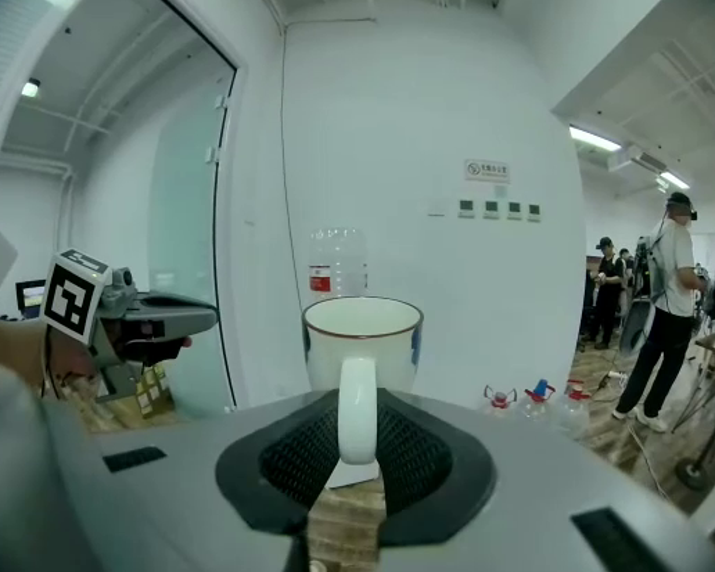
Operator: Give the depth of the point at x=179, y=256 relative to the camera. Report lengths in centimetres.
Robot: Roughly 89.0 centimetres.
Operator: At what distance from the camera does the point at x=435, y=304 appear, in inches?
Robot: Roughly 40.3 inches.
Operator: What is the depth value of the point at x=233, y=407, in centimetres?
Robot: Roughly 92.3 centimetres.
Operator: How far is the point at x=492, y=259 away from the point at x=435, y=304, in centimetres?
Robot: Roughly 37.4 centimetres.
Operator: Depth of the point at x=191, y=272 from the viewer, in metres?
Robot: Roughly 0.886 metres.
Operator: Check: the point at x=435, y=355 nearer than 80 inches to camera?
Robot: Yes.
